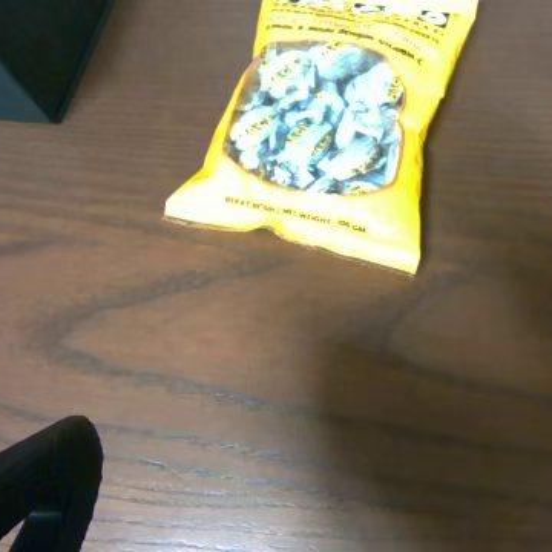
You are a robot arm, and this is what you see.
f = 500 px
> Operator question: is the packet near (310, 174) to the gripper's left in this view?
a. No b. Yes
b
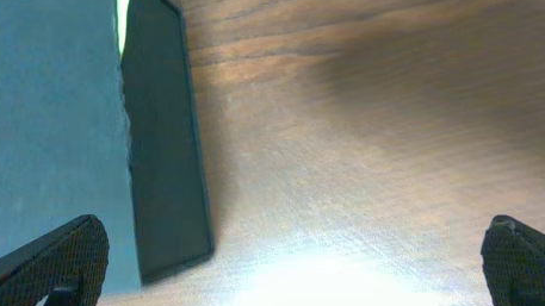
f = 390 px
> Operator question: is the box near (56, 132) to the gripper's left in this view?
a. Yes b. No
a
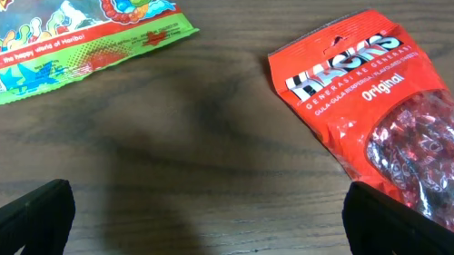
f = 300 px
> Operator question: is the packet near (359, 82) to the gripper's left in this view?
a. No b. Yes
a
